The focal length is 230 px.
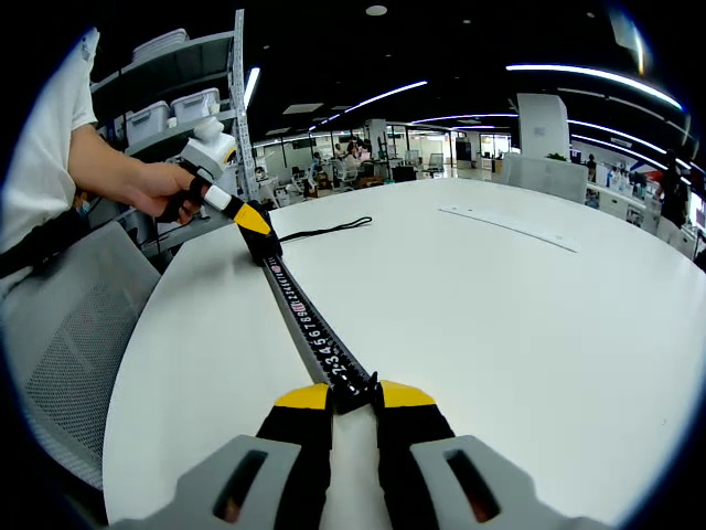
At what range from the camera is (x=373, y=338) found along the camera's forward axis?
0.553ft

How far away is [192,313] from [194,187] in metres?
0.159

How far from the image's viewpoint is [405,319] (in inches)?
7.17

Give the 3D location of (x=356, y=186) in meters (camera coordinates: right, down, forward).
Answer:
(-0.007, -1.752, 4.526)

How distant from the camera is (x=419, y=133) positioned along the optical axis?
17.426ft

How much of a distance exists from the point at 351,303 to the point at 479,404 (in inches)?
5.48

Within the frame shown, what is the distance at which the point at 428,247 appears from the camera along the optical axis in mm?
301

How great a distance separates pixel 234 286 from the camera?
267 millimetres

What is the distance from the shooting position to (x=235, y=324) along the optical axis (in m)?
0.199

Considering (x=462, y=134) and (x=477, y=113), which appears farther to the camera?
(x=462, y=134)

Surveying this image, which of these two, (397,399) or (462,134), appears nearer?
(397,399)

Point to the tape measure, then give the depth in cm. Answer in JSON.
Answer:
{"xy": [267, 252], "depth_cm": 30.1}

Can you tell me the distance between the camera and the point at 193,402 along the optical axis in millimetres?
117

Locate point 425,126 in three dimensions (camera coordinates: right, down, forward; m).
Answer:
(1.841, -3.944, 5.236)

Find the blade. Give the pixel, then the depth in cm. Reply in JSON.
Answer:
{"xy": [311, 328], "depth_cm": 16.5}

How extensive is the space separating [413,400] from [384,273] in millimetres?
177

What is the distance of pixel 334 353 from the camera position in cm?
13.8

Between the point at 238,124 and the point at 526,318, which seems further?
the point at 238,124

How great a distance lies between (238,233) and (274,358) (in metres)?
0.453
